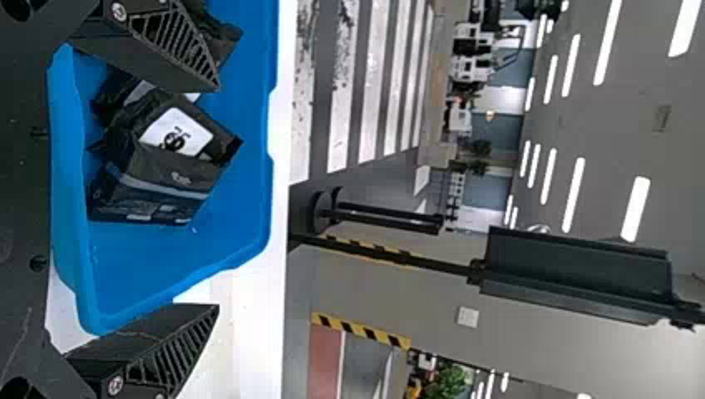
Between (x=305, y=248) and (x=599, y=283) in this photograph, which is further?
(x=305, y=248)

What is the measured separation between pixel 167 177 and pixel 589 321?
2580 millimetres

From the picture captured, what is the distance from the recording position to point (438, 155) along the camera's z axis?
23.676 feet

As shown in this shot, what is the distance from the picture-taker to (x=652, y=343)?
6.829 feet

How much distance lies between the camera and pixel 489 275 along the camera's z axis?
5.254 ft

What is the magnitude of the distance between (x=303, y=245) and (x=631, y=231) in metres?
3.40

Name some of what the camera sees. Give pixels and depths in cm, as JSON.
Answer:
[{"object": "pouch", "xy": [158, 187], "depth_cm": 32.2}, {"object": "bin", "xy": [175, 266], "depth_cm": 35.8}]

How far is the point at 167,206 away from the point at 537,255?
161.8 cm

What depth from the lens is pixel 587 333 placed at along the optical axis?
7.204ft

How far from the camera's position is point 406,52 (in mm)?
4595

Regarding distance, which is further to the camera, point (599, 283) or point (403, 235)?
point (403, 235)

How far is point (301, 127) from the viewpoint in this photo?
7.422 feet

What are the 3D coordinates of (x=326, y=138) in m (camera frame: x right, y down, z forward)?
(-0.194, -0.440, 2.666)

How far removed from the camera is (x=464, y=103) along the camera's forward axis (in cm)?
921.1

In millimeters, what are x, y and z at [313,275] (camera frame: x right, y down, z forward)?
(-305, 595, 2780)

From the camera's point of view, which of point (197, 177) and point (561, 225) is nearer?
point (197, 177)

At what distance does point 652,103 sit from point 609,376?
301.8 cm

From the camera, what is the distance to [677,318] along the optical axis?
1.37m
